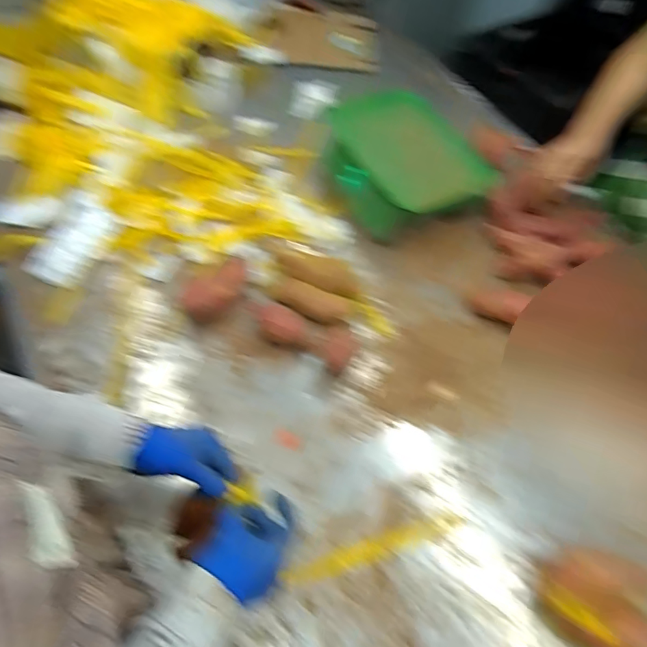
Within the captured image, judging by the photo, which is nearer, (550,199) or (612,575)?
(612,575)

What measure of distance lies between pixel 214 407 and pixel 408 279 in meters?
0.386

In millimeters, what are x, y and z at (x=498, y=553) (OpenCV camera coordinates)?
(222, 292, 596)

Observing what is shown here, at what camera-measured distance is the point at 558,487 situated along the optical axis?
25.15 inches

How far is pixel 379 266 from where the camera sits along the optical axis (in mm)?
815

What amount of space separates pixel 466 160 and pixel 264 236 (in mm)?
404

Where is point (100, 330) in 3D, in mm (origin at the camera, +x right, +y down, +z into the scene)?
(-334, 11, 704)

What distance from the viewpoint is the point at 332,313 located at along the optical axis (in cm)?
73.4

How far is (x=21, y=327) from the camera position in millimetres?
690

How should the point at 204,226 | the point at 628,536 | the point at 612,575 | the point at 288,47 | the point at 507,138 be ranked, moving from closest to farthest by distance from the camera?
the point at 612,575
the point at 628,536
the point at 204,226
the point at 507,138
the point at 288,47

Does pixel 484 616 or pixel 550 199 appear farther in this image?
pixel 550 199

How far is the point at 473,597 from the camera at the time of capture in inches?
22.34

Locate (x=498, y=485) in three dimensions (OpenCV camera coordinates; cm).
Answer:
(23.7, 21.9, 63.5)

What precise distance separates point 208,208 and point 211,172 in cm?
10.6

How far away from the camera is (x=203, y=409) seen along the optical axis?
65.7 centimetres

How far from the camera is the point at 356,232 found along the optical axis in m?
0.841

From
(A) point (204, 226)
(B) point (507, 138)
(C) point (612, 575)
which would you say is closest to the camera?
(C) point (612, 575)

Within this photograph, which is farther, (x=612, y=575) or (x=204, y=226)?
(x=204, y=226)

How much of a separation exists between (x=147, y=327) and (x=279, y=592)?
40.9 centimetres

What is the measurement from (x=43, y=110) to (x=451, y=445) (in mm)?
944

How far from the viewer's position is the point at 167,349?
69.7 cm

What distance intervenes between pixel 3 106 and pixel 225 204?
1.619 feet

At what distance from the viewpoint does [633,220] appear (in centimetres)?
83.9
